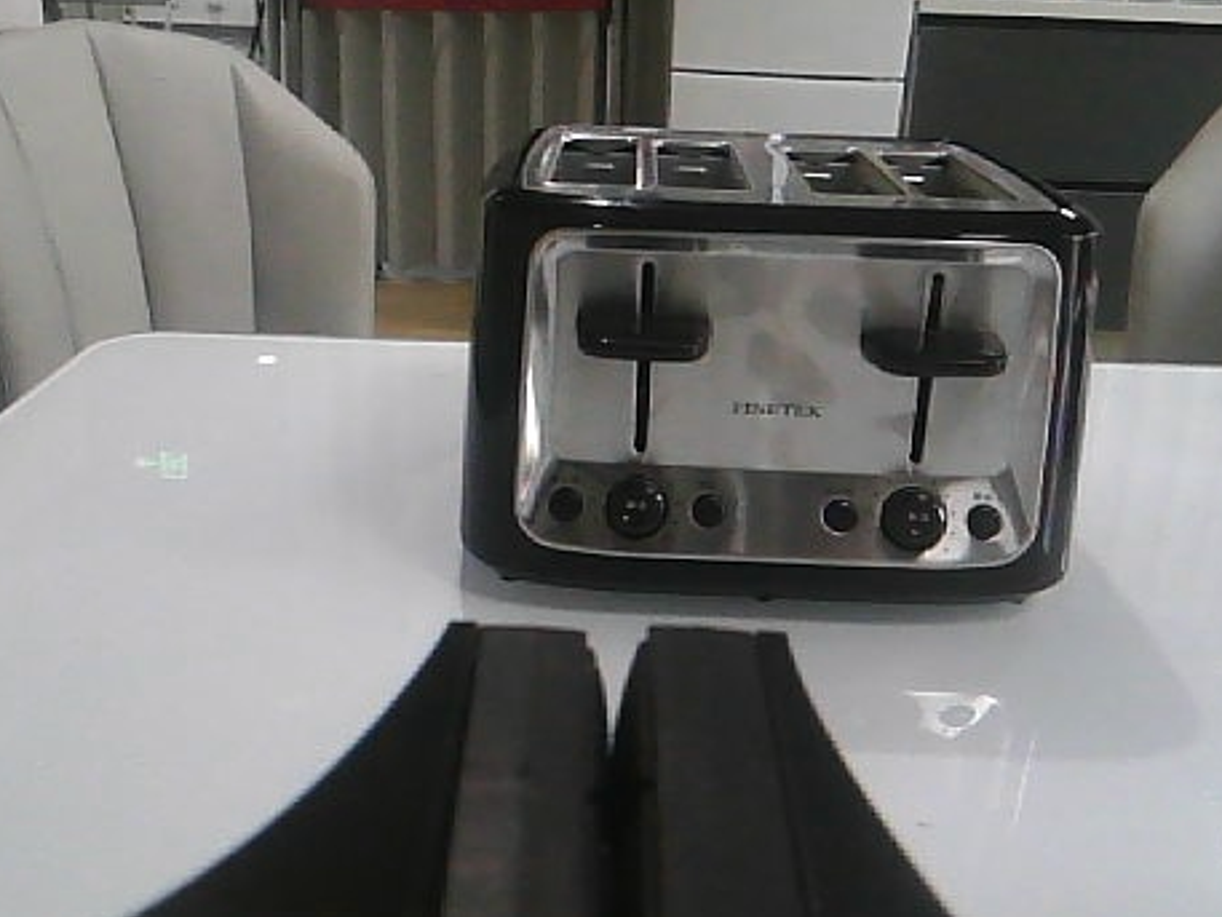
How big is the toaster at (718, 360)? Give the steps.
True size ≈ 25.2 cm
Opposite edges: (471, 345), (1085, 384)
Size in the image = sqrt((1085 - 471)^2 + (384 - 345)^2) = 615 px
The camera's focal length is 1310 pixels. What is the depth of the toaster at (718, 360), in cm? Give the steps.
Distance = focal length * true size / size in the image = 1310 * 25.2 / 615 = 53.7 cm
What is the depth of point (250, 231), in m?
1.691
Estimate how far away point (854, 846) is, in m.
0.085
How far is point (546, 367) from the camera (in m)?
0.533
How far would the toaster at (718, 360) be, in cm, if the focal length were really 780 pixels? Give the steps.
Distance = focal length * true size / size in the image = 780 * 25.2 / 615 = 32.0 cm
